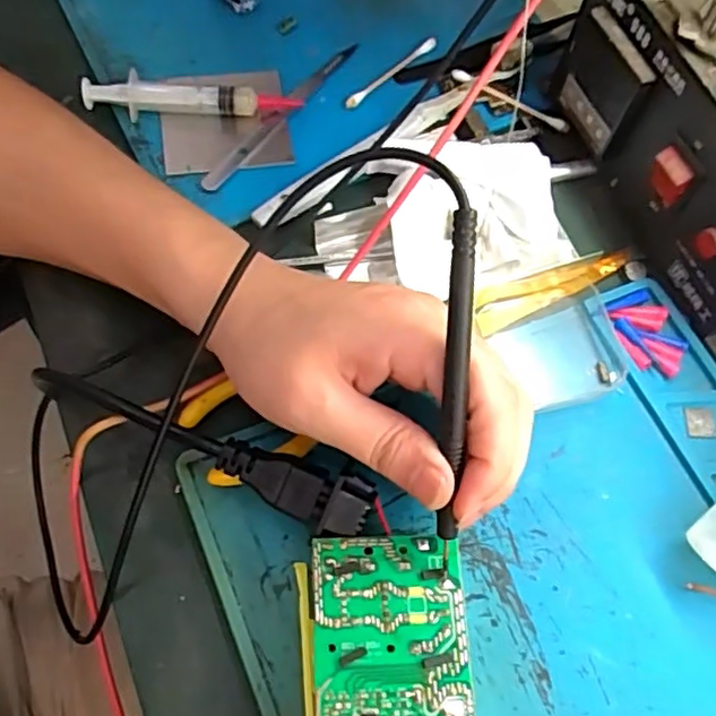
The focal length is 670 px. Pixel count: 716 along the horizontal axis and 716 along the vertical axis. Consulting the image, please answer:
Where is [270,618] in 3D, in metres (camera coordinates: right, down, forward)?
(-0.035, 0.105, 0.259)

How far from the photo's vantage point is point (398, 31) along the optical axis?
0.424 meters

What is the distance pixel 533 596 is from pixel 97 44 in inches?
14.99

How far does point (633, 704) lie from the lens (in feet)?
0.820

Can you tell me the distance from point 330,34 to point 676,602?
354 mm

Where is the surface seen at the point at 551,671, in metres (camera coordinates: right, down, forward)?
(0.077, 0.125, 0.255)

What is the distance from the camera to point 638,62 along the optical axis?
1.037 feet

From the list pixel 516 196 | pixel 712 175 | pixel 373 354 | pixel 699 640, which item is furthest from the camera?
pixel 516 196

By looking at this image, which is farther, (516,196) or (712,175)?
(516,196)

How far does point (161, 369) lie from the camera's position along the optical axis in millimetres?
313

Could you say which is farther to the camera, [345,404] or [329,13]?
[329,13]

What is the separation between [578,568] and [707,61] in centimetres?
21.4

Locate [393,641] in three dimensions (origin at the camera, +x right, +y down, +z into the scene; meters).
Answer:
(0.013, 0.105, 0.236)

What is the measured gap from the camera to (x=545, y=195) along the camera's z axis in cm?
36.1

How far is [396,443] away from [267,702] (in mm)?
114

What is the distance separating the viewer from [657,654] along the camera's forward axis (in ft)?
0.852

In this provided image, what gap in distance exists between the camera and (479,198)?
0.349 m

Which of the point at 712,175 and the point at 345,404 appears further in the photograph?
the point at 712,175

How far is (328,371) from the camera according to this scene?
232 mm

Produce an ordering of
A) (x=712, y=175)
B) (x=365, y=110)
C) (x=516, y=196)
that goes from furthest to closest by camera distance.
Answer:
1. (x=365, y=110)
2. (x=516, y=196)
3. (x=712, y=175)

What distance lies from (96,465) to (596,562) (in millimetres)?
219

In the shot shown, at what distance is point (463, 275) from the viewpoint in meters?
0.212

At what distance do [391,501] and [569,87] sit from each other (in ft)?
0.755
